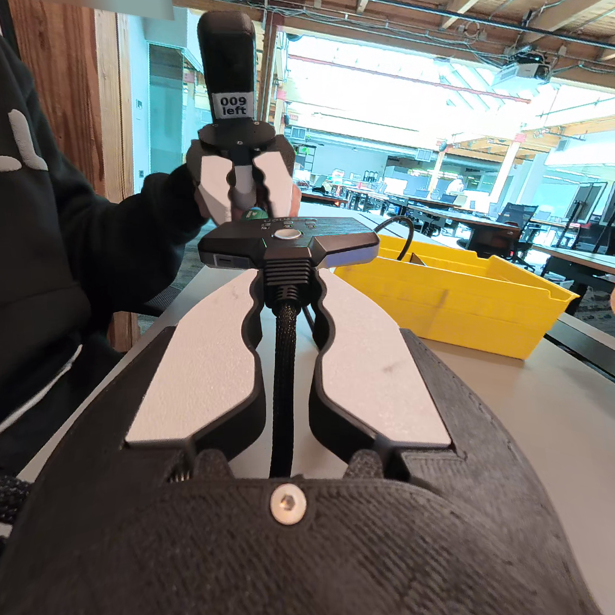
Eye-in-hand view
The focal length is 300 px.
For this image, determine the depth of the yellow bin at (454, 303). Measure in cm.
In this image, the depth of the yellow bin at (454, 303) is roughly 40.1 cm.
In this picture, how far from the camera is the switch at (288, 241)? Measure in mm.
From the lens, the switch at (288, 241) is about 156 mm away.
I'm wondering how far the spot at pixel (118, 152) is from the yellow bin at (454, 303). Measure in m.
The spot at pixel (118, 152) lies at a distance from the yellow bin at (454, 303) of about 0.875 m.
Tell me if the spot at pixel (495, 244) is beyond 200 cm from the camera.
yes
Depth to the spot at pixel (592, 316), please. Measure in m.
In this image, the depth of the spot at pixel (592, 316) is roughly 2.385 m.
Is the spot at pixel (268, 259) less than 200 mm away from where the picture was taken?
yes
